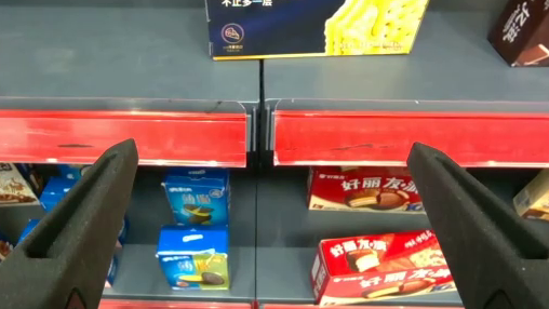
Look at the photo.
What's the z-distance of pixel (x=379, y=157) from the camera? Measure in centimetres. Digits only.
26.6

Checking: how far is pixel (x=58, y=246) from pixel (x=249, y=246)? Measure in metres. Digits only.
0.565

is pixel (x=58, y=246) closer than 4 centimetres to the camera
No.

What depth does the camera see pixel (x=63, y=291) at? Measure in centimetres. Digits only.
7.0

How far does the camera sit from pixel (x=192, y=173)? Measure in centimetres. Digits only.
54.8

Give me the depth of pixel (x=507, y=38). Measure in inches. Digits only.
11.6

